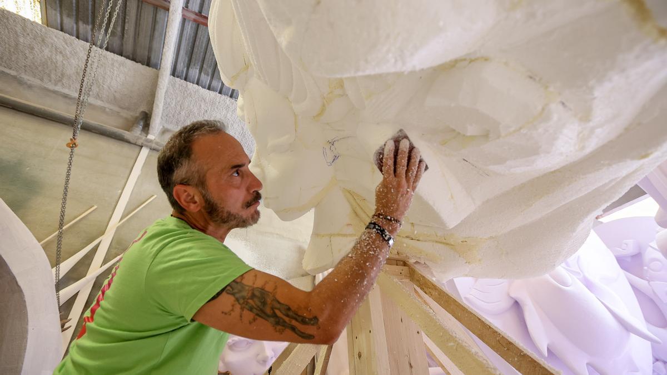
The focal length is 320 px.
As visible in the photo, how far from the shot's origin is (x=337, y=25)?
553 mm

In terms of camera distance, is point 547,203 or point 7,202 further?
point 7,202

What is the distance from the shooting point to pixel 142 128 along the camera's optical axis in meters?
3.36

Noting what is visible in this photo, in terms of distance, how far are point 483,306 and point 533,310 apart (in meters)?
0.25

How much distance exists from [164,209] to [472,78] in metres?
3.00

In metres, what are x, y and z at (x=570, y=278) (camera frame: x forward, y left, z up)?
(1.78, -1.30, -0.50)

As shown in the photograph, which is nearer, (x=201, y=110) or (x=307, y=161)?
(x=307, y=161)

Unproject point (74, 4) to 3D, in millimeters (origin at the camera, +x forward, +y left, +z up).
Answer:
(2707, 2166, 1531)

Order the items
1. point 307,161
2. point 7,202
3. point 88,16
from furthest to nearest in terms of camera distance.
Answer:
point 88,16, point 7,202, point 307,161

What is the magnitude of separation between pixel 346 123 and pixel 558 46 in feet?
1.77

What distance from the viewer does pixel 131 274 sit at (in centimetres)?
78

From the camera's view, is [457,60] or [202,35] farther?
[202,35]

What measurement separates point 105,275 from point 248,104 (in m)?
2.05

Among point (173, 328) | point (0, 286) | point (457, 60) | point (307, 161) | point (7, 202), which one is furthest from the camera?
point (7, 202)

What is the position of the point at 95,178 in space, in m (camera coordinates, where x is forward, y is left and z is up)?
(2.86, 2.11, 0.08)

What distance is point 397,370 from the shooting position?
3.18ft

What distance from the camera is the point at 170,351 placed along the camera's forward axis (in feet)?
2.69

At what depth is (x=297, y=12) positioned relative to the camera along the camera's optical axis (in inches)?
22.9

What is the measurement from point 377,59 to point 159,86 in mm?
3055

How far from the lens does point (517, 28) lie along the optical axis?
53cm

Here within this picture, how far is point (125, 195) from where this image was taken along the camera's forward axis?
2877 millimetres

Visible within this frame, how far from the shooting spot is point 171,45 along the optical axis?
106 inches

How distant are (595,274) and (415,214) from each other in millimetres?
1671
